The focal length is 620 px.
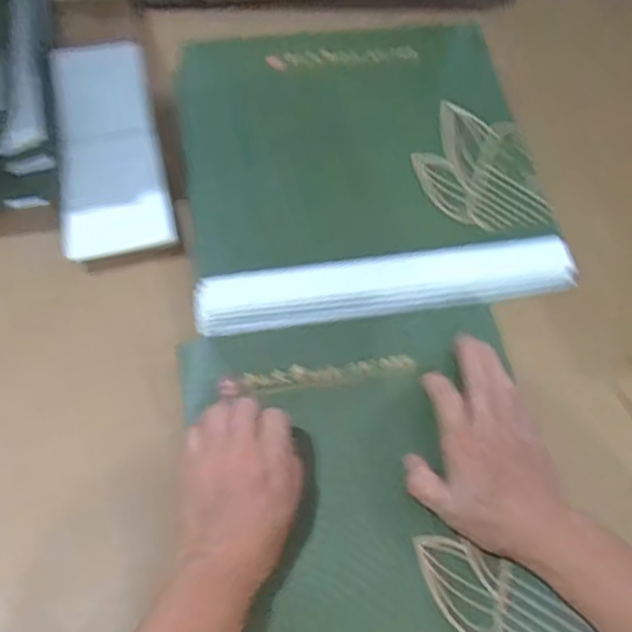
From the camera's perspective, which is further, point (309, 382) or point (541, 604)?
point (309, 382)

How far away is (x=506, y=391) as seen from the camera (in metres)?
0.472

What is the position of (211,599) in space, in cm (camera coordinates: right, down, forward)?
(-6.2, 16.8, 36.7)

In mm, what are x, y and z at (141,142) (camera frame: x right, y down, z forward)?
(-173, -173, 615)

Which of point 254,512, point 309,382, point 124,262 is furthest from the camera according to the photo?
point 124,262

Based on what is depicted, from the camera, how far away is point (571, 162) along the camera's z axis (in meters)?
0.824

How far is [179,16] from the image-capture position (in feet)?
2.422

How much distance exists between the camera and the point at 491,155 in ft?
1.975

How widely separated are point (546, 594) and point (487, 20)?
0.733 meters

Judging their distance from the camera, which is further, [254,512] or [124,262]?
[124,262]

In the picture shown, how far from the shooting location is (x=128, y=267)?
567mm

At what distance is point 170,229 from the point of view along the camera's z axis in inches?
22.13

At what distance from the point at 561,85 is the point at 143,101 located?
559mm

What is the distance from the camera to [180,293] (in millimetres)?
549

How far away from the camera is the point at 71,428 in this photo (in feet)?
1.605

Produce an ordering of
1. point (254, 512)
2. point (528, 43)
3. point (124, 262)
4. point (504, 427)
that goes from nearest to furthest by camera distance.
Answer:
1. point (254, 512)
2. point (504, 427)
3. point (124, 262)
4. point (528, 43)

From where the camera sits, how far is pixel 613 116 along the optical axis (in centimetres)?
81.5

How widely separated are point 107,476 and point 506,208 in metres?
0.413

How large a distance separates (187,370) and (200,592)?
0.592 ft

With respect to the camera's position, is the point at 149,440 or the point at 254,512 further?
the point at 149,440

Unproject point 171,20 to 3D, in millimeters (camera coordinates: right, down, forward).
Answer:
(-173, -352, 740)

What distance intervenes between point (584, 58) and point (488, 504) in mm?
671

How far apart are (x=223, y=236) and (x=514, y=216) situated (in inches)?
10.70
